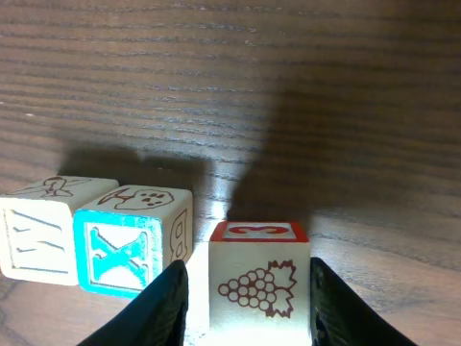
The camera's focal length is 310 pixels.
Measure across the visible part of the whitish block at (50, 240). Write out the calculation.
Actual span: about 4.0 cm
Edge pixels: (47, 282), (55, 177)
Span in pixels = sqrt((55 - 47)^2 + (282 - 177)^2) = 105 px
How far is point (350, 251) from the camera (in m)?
0.12
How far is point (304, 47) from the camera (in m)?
0.10
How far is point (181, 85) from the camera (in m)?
0.11
